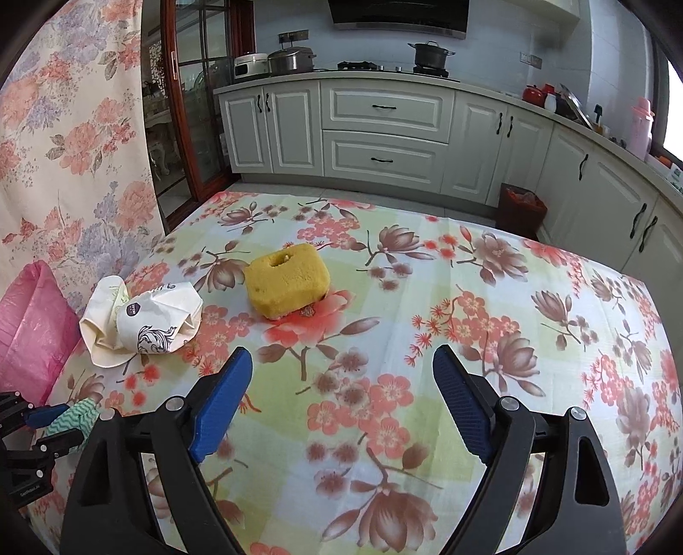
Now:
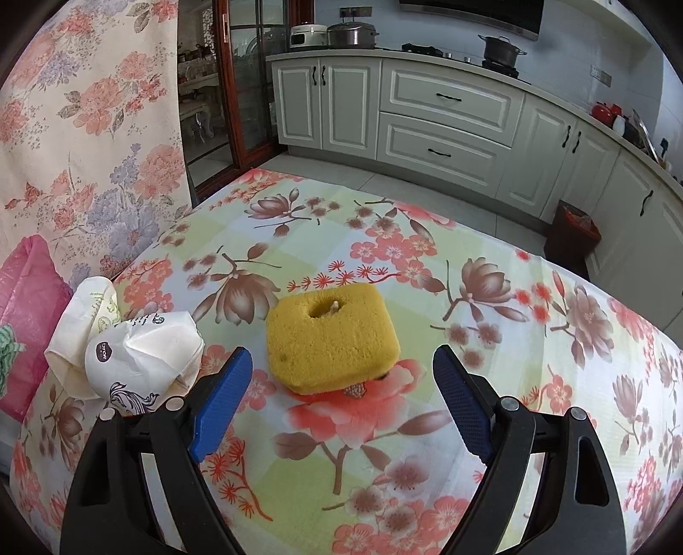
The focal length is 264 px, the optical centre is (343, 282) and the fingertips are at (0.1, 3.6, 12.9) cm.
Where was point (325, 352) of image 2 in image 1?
[283, 281]
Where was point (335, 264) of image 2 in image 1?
[287, 244]
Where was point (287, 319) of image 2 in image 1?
[257, 269]
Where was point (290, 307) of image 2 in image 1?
[258, 263]
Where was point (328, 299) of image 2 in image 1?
[282, 255]
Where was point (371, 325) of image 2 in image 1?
[309, 263]
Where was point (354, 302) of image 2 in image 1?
[298, 253]
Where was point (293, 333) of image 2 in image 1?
[261, 276]
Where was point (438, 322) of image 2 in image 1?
[362, 267]
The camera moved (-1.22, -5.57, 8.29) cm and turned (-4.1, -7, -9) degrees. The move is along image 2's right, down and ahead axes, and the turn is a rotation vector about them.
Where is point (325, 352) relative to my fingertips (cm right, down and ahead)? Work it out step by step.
Match in image 1: (283, 281)
Lens distortion: small
Corrected for the turn = (283, 281) rotated by (4.1, 7, 9) degrees = (318, 256)
Disparity in y = 256 - 352 = -96 px
Pixels from centre = 256 - 282 = -26 px
Depth = (focal length * move down - pixels from centre * move ahead) / disparity = (264 * (-5.57) - (-26) * 8.29) / (-96) = (-1470.48 - (-215.54)) / (-96) = -1254.94 / (-96) = 13.1 cm
Right of the camera = (x - centre x) * depth / focal length = (325 - 343) * 13.1 / 264 = -0.9 cm
Down from the camera = (y - centre y) * depth / focal length = (352 - 282) * 13.1 / 264 = 3.5 cm
From the fingertips = (right, down, depth) - fingertips = (-0.9, 3.5, 13.1) - (0.1, 3.6, 12.9) = (-1.0, -0.1, 0.2) cm
If I closed now, would that point be between the fingertips? yes
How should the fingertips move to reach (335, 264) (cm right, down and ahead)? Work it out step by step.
Match in image 1: (287, 244)
Lens distortion: small
Corrected for the turn = (287, 244) rotated by (4.1, 7, 9) degrees = (327, 220)
Disparity in y = 220 - 264 = -44 px
Pixels from centre = 220 - 282 = -62 px
Depth = (focal length * move down - pixels from centre * move ahead) / disparity = (264 * (-5.57) - (-62) * 8.29) / (-44) = (-1470.48 - (-513.98)) / (-44) = -956.5 / (-44) = 21.7 cm
Right of the camera = (x - centre x) * depth / focal length = (335 - 343) * 21.7 / 264 = -0.7 cm
Down from the camera = (y - centre y) * depth / focal length = (264 - 282) * 21.7 / 264 = -1.5 cm
From the fingertips = (right, down, depth) - fingertips = (-0.7, -1.5, 21.7) - (0.1, 3.6, 12.9) = (-0.8, -5.1, 8.8) cm
If I closed now, would that point be between the fingertips? no
